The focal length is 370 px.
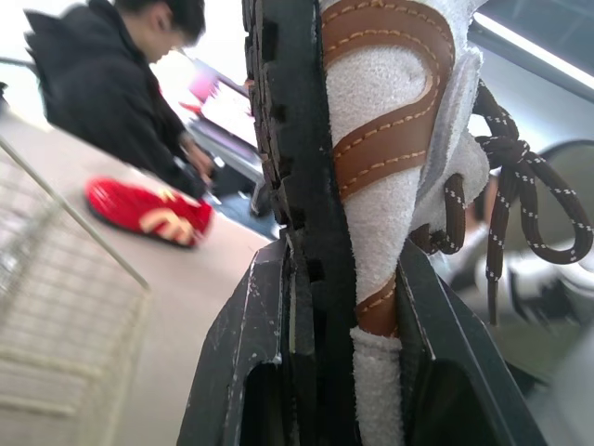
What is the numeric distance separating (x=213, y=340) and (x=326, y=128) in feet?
0.14

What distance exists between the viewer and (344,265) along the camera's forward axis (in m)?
0.07

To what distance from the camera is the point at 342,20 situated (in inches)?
2.51

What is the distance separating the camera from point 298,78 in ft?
0.21

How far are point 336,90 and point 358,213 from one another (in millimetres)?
22

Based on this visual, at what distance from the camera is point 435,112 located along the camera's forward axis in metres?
0.07

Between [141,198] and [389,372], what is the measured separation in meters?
0.46

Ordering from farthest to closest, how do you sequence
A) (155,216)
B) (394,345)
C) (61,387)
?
(155,216), (61,387), (394,345)

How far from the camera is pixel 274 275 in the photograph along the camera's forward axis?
0.232ft

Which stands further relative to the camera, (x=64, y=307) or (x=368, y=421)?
(x=64, y=307)

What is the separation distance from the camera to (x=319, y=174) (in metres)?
0.07

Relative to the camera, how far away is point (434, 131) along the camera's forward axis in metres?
0.07

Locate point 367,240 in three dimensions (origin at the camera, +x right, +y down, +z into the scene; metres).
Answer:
(0.012, 0.003, 0.064)

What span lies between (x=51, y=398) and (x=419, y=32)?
295 mm

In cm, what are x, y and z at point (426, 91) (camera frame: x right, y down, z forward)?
(2.3, -2.3, 6.7)

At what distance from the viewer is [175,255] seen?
47.9 cm

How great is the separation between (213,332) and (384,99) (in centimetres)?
4.9

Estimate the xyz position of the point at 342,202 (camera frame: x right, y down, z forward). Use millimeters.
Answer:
(8, -3, 66)

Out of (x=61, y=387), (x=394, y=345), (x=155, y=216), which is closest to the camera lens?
(x=394, y=345)

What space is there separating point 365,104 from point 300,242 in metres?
0.03

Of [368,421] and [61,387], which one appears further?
[61,387]

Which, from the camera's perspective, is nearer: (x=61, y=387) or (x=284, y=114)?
(x=284, y=114)

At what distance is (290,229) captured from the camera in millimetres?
69
